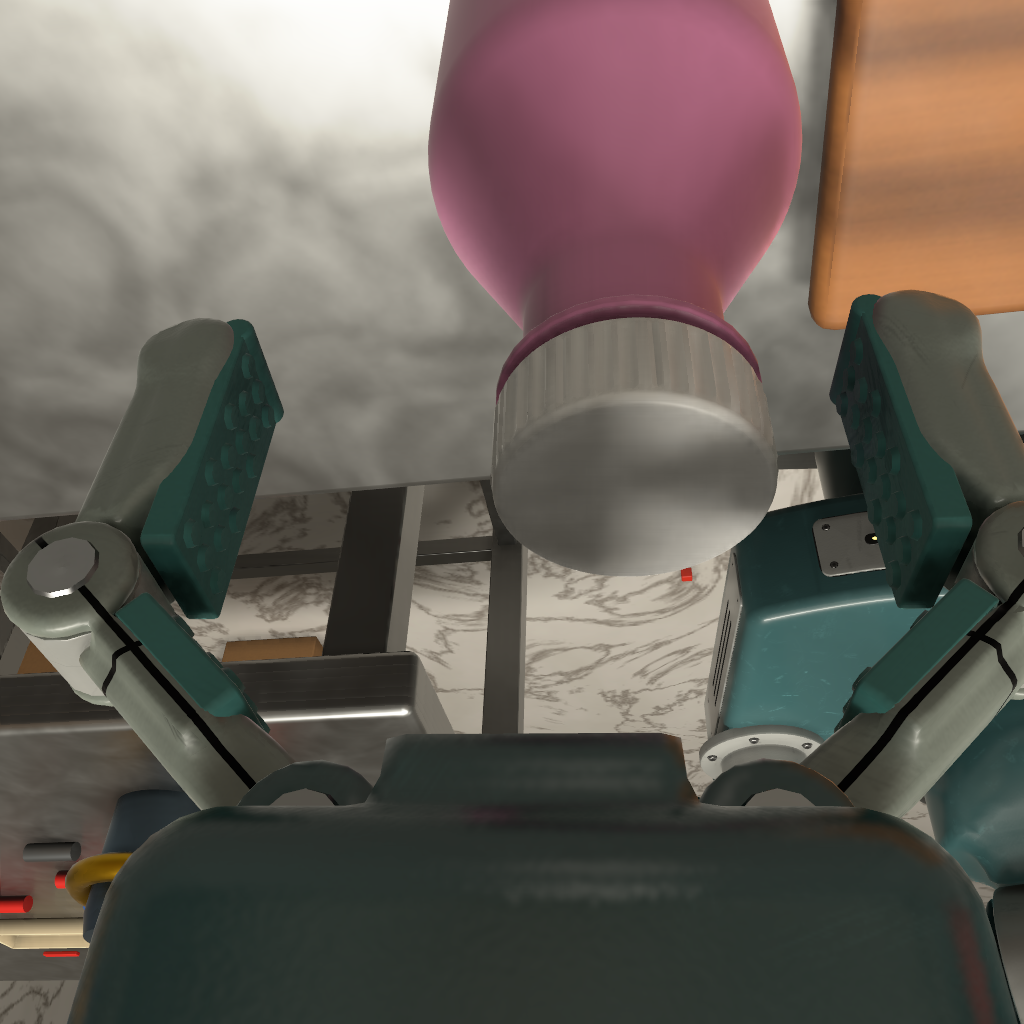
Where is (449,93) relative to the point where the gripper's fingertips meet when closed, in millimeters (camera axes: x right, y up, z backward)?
(-13, 38, -14)

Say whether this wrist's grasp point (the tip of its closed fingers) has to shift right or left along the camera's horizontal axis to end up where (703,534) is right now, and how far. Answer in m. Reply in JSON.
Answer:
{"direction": "right", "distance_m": 0.017}

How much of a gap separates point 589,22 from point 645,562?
0.224 feet

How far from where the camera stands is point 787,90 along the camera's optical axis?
0.426 feet

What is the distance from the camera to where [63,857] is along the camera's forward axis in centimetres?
82.3

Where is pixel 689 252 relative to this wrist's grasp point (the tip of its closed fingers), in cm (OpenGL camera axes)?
(1.7, 1.1, 0.4)

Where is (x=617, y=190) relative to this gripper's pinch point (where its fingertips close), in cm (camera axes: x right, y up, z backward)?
(0.8, 1.9, 0.3)

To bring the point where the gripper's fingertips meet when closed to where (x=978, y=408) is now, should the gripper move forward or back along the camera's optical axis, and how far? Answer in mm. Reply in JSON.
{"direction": "back", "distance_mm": 22}

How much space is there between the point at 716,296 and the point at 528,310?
0.023 metres

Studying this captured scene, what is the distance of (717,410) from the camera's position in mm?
93

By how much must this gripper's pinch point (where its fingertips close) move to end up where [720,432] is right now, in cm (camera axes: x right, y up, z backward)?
(1.6, -1.2, 2.3)

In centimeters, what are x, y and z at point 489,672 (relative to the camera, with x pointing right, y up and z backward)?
(-3.2, -22.6, -134.2)

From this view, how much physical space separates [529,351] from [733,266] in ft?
0.114

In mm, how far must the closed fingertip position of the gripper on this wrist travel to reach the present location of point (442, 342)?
237

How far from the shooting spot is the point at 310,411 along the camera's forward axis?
14.94 inches

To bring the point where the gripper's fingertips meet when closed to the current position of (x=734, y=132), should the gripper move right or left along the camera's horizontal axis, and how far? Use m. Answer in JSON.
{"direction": "right", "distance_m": 0.024}

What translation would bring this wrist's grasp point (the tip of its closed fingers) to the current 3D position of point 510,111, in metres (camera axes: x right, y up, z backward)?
(-0.005, 0.032, -0.005)

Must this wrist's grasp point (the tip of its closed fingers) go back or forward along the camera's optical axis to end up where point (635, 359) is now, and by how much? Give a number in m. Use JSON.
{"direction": "back", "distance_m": 0.023}

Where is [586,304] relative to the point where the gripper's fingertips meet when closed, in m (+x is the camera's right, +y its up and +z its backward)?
(0.003, 0.002, 0.016)

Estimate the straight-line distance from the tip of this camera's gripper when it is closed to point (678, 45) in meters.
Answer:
0.042
